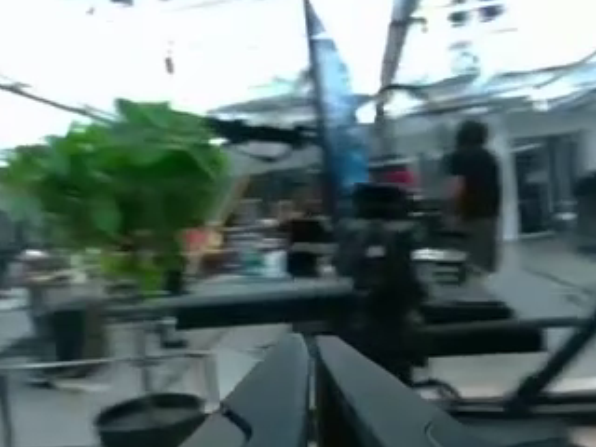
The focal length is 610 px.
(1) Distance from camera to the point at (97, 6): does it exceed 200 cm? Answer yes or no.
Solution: Yes.
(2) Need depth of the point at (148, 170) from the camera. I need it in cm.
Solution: I'd say 57.6 cm.
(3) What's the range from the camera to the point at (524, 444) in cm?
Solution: It's roughly 58.3 cm from the lens.
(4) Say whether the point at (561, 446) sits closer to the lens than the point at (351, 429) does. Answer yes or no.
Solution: No.
